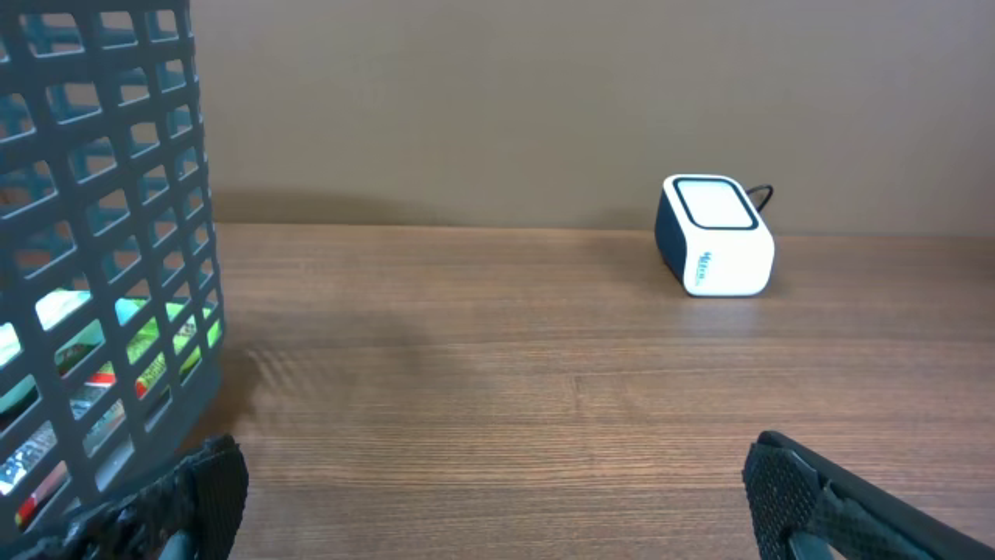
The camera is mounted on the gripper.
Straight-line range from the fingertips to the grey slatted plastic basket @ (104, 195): 21 cm.
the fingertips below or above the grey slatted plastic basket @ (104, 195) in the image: Below.
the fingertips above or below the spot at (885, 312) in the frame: Below.
